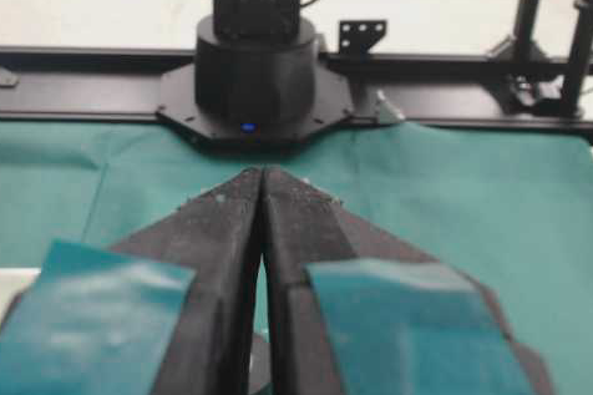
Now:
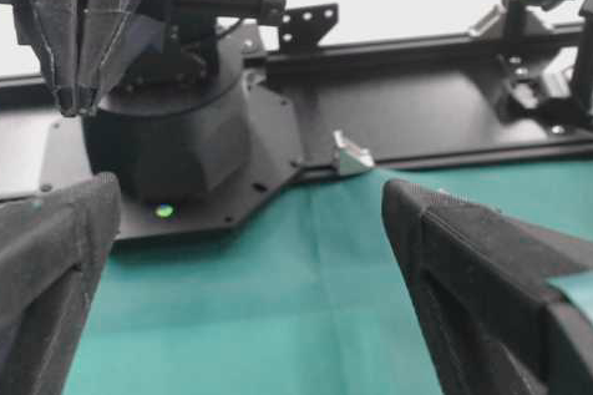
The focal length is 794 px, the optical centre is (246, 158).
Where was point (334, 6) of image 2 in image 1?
[384, 22]
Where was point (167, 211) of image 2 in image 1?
[250, 127]
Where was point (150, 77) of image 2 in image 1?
[250, 29]
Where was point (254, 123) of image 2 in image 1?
[317, 87]
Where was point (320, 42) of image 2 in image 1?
[370, 50]
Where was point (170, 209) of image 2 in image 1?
[252, 127]
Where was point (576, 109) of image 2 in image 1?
[563, 107]
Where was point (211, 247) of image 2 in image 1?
[280, 154]
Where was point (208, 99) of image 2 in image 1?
[291, 46]
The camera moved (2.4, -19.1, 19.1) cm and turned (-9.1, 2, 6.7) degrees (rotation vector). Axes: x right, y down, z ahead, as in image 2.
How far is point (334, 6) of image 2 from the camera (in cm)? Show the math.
Same point in image 1: (384, 22)
Lens distortion: small
With the camera's turn undone = (384, 22) rotated by (9.1, -2, -6.7) degrees = (336, -126)
Shift in y = -126 − 6 = -132 px
Pixels from centre = -126 − 158 = -284 px
Depth = (focal length × move down − pixels from centre × move ahead) / shift = (794 × (-19.1) − (-284) × 19.1) / (-132) = (-15165.4 − (-5424.4)) / (-132) = -9741 / (-132) = 73.8 cm
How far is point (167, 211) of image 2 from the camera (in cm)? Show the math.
Same point in image 1: (250, 127)
Lens distortion: small
With the camera's turn undone = (250, 127) rotated by (9.1, -2, -6.7) degrees = (211, 0)
Shift in y = 0 − 211 = -211 px
Pixels from centre = 0 − 158 = -158 px
Depth = (focal length × move down − pixels from centre × move ahead) / shift = (794 × (-19.1) − (-158) × 19.1) / (-211) = (-15165.4 − (-3017.8)) / (-211) = -12147.6 / (-211) = 57.6 cm
